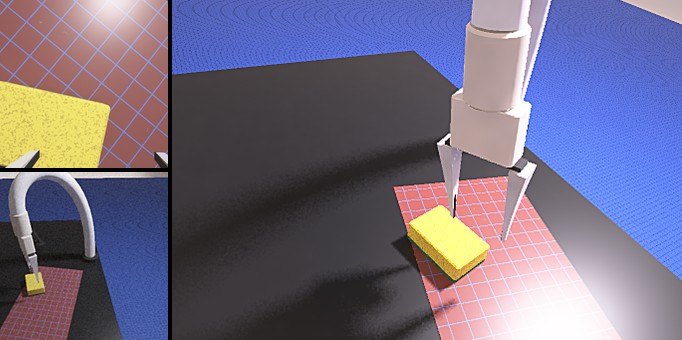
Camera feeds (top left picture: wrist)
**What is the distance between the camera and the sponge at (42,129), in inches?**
about 6.5in

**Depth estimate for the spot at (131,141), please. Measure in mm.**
about 205mm

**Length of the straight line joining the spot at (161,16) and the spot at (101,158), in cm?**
about 17.0cm

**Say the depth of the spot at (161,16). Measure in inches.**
about 8.3in

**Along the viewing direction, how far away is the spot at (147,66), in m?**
about 0.209m

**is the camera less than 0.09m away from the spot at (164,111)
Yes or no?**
no

